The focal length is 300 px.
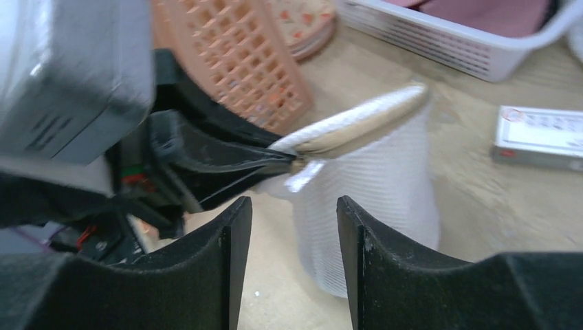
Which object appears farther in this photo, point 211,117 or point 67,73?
point 211,117

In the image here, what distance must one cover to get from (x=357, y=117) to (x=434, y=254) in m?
0.12

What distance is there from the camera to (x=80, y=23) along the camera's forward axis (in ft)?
0.20

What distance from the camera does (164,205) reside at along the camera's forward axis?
0.493 feet

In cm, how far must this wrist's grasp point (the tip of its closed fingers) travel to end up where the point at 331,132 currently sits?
5.4

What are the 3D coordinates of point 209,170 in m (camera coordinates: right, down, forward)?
(-0.042, 0.001, 0.141)

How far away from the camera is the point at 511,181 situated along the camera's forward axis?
1.079 feet

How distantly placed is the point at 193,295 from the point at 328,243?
18.0cm

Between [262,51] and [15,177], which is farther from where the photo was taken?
[262,51]

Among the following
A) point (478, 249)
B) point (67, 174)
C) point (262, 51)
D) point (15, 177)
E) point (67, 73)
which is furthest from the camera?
point (262, 51)

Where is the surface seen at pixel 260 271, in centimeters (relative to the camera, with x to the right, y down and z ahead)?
(-4.7, 13.3, 38.5)

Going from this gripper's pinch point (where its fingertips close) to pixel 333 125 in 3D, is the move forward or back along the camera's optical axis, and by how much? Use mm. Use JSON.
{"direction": "forward", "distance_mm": 31}

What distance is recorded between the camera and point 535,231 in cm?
30.1

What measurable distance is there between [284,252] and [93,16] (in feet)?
1.16

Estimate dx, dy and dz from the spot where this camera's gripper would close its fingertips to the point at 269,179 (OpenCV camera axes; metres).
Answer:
(-0.018, -0.008, 0.059)

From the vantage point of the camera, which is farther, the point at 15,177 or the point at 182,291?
the point at 15,177

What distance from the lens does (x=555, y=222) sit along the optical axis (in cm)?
29.9

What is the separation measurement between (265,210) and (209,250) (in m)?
0.34

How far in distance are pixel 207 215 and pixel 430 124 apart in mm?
344

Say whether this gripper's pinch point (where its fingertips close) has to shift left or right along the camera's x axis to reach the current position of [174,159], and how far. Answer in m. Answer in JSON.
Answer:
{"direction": "left", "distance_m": 0.046}

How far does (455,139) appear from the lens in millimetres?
372

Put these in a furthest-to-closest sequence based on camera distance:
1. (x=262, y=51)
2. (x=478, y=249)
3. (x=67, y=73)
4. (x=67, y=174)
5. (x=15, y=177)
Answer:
(x=262, y=51) > (x=478, y=249) > (x=15, y=177) > (x=67, y=174) > (x=67, y=73)

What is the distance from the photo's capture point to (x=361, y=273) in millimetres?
97

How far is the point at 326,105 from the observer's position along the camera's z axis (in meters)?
0.47

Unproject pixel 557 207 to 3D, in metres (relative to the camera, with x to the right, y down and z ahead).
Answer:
(0.270, 0.040, 0.304)

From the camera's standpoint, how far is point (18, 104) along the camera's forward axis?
6.1 cm

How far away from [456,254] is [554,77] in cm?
25.6
